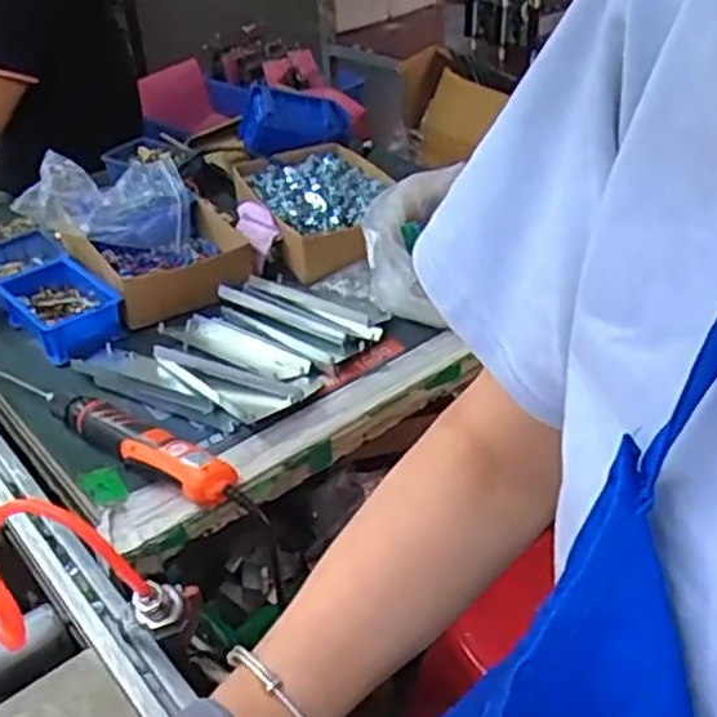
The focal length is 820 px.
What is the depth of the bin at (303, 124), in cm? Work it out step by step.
Edges: (241, 115), (352, 139)
Actual span: about 17.0 cm
Span in the image = sqrt((352 - 241)^2 + (139 - 115)^2) = 114 px
Distance = focal length * actual span / span in the image = 820 * 17.0 / 114 = 122.3 cm
